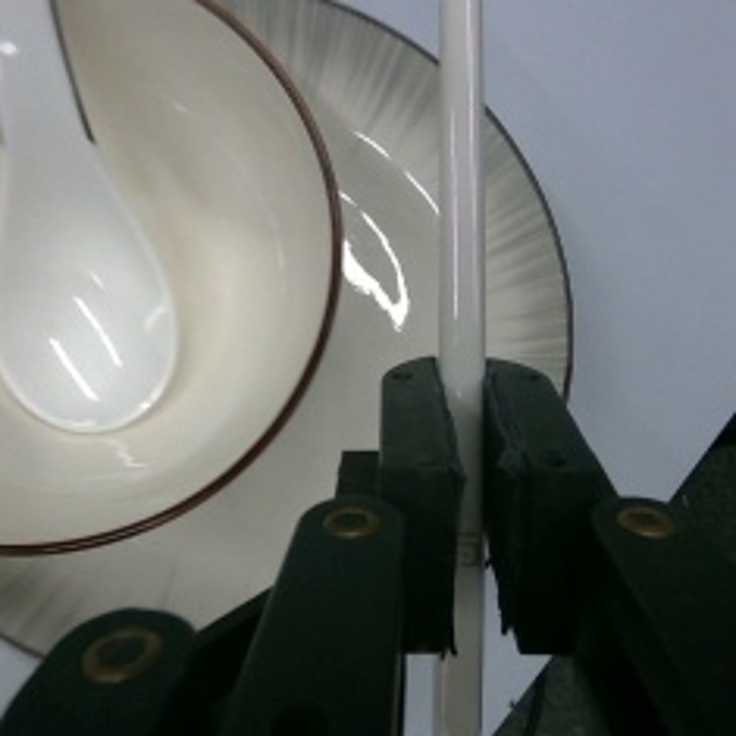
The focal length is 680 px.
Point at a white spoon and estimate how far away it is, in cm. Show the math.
Location: (82, 321)
Edges: (70, 78), (87, 431)
Size in pixels = √((87 - 70)² + (431 - 78)²) = 353 px
True size ≈ 8.1 cm
Distance from the camera = focal length · true size / size in pixels = 680 · 8.1 / 353 = 15.6 cm
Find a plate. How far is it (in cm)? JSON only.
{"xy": [186, 571], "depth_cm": 18.3}
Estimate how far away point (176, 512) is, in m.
0.125
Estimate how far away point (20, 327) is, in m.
0.162
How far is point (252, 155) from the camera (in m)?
0.160
